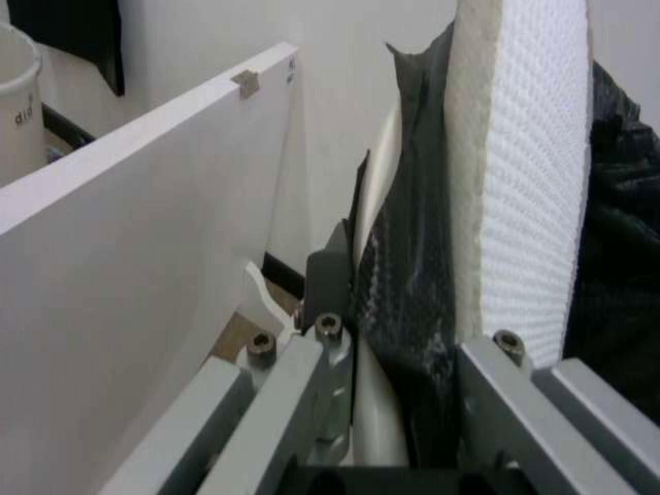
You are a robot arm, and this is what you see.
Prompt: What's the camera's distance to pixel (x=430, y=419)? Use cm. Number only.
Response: 8.9

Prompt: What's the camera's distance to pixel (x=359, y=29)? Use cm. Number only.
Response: 55.9

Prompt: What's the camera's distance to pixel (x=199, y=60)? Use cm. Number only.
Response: 68.1

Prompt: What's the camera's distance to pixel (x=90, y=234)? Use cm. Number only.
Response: 27.2

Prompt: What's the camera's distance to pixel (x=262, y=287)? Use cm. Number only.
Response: 72.3

